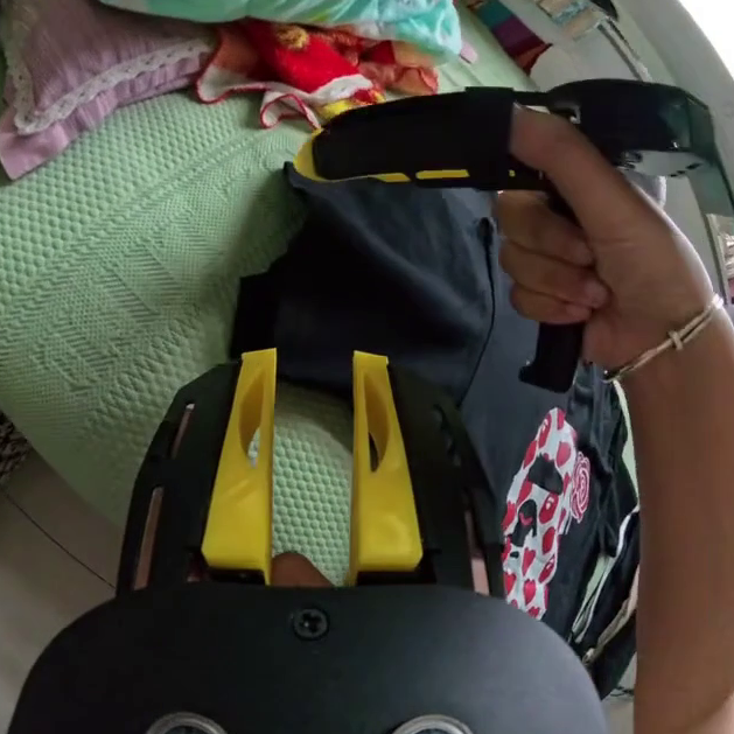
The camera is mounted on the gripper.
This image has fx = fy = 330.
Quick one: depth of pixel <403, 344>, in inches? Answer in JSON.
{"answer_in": 9.7}
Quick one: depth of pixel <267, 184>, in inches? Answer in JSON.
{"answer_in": 9.1}
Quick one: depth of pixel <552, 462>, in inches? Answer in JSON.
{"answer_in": 15.5}
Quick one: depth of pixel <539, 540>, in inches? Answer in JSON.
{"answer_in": 14.9}
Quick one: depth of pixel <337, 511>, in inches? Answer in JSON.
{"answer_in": 9.2}
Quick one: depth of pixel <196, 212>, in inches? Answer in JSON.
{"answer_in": 7.6}
